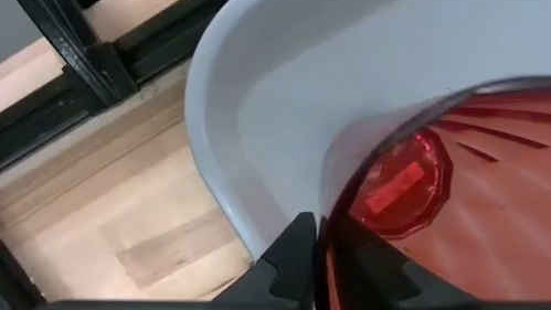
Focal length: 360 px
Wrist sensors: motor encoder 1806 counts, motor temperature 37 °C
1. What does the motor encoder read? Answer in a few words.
1806 counts
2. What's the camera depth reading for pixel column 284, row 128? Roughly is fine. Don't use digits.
Eighteen centimetres
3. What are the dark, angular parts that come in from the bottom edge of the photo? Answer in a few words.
The gripper's fingers
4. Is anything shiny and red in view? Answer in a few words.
Yes, there is
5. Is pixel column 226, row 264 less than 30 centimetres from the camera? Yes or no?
Yes
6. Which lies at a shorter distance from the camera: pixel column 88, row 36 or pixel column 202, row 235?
Pixel column 88, row 36
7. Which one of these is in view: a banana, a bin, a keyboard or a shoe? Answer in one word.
Bin
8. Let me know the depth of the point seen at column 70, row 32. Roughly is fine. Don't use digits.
Sixteen centimetres
